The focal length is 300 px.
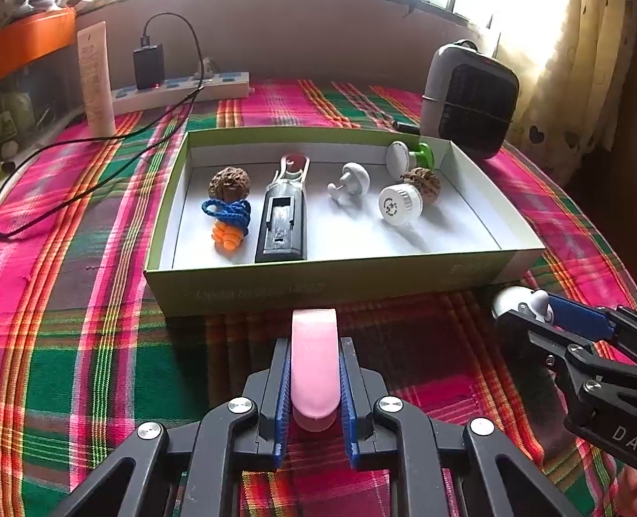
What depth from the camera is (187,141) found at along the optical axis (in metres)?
0.20

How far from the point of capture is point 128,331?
12.8 centimetres

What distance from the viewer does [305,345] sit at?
0.11m

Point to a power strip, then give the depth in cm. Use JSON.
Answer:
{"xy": [181, 89], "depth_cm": 33.4}

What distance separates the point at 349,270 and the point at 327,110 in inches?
11.94

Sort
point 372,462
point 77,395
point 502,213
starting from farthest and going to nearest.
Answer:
point 502,213 > point 77,395 > point 372,462

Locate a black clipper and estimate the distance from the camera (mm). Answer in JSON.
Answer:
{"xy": [284, 215], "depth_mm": 166}

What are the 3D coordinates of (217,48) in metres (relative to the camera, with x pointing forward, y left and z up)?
(0.422, 0.181, 0.384)

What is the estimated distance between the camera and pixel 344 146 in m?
0.24

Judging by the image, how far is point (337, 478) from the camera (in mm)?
97

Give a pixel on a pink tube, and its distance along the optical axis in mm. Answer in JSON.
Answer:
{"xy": [96, 78], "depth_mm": 213}

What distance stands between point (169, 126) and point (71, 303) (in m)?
0.24

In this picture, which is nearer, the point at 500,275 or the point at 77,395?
the point at 77,395

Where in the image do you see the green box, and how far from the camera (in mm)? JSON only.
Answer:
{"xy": [327, 281], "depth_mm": 138}

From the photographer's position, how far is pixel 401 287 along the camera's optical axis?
15.6cm

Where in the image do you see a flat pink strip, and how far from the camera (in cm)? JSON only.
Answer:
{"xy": [314, 358], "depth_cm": 10.4}

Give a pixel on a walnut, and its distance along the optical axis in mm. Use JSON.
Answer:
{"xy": [228, 181], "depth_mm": 181}

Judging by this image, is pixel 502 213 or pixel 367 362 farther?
pixel 502 213

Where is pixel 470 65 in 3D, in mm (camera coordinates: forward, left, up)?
(239, -162, 207)

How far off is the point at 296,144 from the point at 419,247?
0.421 ft

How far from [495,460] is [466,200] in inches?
9.44

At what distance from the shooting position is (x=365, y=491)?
0.308ft

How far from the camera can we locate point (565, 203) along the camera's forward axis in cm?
31.5
